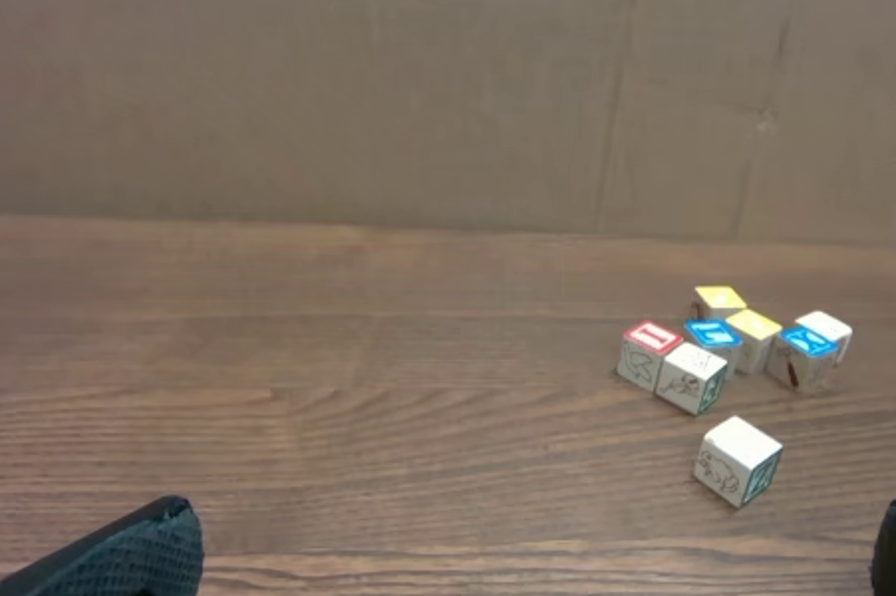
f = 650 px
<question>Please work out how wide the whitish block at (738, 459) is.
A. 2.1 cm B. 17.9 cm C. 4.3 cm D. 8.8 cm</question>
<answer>C. 4.3 cm</answer>
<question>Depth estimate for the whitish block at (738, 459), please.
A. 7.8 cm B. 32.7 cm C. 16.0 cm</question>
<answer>B. 32.7 cm</answer>
